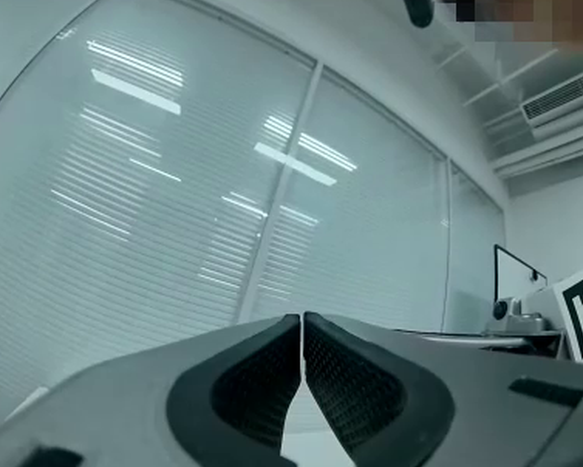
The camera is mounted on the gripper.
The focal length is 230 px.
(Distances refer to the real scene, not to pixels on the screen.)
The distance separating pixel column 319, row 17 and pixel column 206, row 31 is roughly 75 cm.
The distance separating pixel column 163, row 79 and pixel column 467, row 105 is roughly 264 cm.
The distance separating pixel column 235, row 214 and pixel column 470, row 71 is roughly 258 cm.
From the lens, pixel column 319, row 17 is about 105 cm away.
